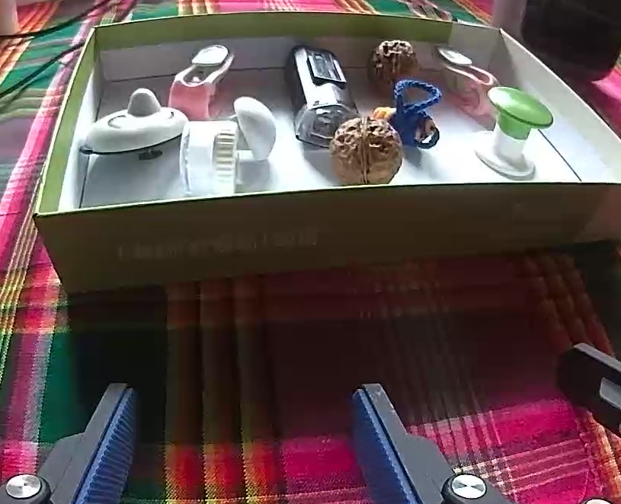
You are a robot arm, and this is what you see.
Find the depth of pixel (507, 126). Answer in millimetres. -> about 197 mm
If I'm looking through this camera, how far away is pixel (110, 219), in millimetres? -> about 118 mm
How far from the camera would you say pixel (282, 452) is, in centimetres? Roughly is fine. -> about 11 cm
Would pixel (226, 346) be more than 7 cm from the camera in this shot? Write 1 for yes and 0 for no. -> 1
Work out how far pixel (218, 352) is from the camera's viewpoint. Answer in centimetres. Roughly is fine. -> about 13 cm
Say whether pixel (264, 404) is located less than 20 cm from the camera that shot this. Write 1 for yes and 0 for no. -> 1
